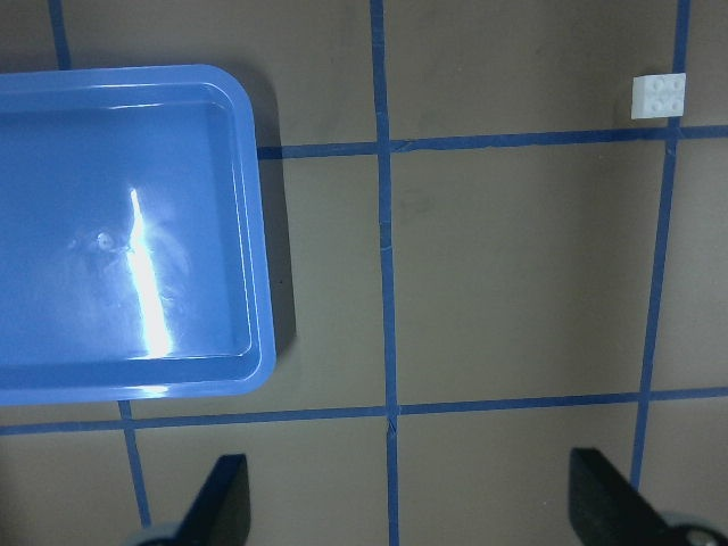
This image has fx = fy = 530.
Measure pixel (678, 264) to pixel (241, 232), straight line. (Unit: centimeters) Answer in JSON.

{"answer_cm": 38.1}

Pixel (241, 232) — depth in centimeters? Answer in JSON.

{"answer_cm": 44.1}

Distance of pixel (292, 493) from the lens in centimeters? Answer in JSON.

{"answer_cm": 52.0}

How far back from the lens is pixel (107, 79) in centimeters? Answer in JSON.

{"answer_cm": 38.5}

